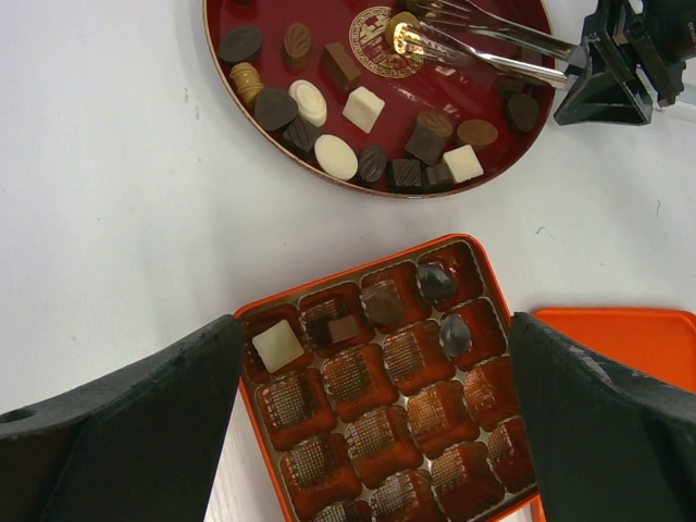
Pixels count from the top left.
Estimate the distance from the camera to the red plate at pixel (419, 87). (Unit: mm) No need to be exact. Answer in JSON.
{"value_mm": 407}

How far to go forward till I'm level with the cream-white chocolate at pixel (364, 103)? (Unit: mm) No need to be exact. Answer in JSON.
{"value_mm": 247}

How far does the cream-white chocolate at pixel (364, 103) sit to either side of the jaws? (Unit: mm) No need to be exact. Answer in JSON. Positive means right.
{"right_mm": -8}

